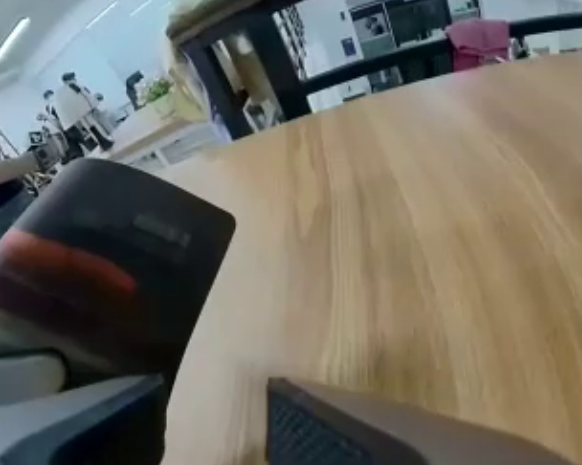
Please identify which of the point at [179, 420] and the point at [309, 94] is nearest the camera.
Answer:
The point at [179, 420]
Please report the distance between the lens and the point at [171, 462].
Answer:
Approx. 16.3 cm
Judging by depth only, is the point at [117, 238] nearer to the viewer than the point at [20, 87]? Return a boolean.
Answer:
True
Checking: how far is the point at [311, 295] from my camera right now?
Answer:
Approx. 24.6 cm
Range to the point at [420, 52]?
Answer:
Approx. 54.1 cm
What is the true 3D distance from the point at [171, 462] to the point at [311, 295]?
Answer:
Approx. 17.2 cm
